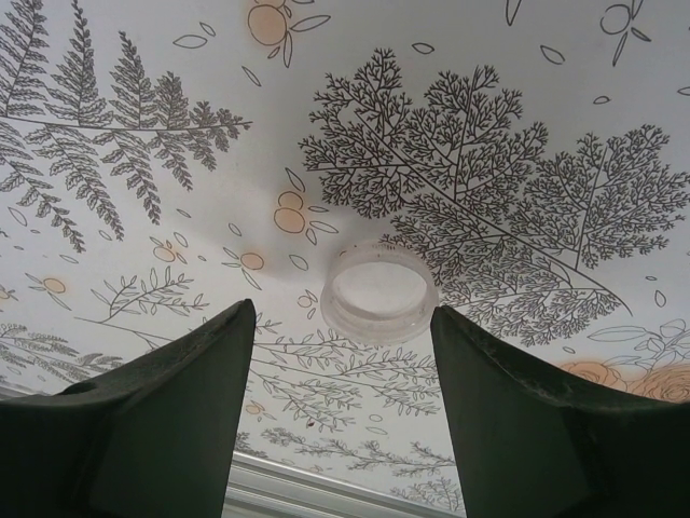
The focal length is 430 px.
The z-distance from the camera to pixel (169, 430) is 7.9cm.
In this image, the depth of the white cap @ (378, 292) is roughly 16.0cm.
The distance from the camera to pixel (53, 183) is 14.5cm.
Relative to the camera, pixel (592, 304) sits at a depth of 15.6cm.
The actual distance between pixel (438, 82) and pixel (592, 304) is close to 10.2cm.
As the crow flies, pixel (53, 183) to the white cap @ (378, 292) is 12.1cm.
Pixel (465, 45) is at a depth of 10.9cm.
